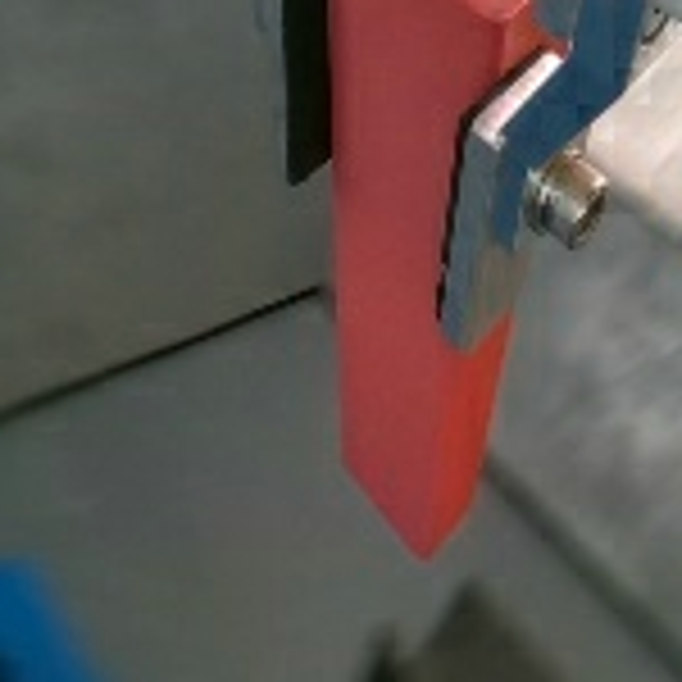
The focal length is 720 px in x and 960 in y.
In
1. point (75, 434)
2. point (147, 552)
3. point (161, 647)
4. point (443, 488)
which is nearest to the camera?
point (443, 488)

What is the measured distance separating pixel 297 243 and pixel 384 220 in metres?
0.473

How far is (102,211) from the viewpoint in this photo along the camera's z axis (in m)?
0.501

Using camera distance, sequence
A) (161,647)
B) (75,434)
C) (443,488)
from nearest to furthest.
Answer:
(443,488), (161,647), (75,434)

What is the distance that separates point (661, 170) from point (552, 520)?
271mm

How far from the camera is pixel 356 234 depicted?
0.547 feet

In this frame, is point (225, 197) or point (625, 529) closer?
point (625, 529)

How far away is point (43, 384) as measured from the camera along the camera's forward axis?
466 millimetres

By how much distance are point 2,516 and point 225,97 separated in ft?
0.983

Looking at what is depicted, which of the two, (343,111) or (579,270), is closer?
(343,111)

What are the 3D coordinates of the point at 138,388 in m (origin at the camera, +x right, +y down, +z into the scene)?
(-0.143, 0.026, 0.505)

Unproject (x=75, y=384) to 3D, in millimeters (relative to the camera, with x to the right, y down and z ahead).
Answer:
(-182, 22, 487)

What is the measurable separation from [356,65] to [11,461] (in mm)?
372

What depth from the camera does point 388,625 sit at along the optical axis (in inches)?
17.06

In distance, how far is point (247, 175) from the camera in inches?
23.29

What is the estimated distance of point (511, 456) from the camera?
54.7cm

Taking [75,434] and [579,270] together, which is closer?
[75,434]

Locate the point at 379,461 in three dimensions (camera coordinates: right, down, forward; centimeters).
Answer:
(1.2, 2.7, 21.6)

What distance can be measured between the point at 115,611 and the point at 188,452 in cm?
11.0

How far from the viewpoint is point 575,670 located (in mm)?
450

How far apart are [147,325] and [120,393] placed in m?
0.045

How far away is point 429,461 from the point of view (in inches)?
7.51

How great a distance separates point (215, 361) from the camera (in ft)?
1.797
